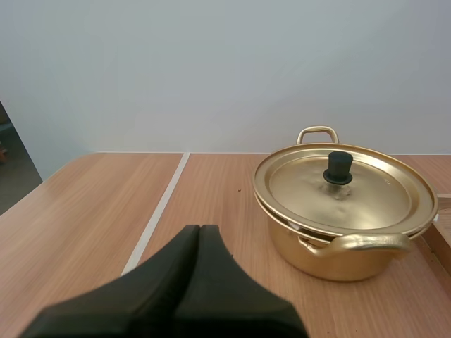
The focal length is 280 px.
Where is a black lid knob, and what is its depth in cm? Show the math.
Position in the image: (337, 174)
Endpoints: (337, 184), (338, 151)
Size in pixels = sqrt((338 - 337)^2 + (184 - 151)^2) = 33 px
Physical size ≈ 3.3 cm
Depth = focal length * physical size / size in pixels = 280 * 3.3 / 33 = 28.0 cm
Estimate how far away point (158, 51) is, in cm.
42.2
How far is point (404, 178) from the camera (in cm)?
27.8
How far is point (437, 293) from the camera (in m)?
0.244
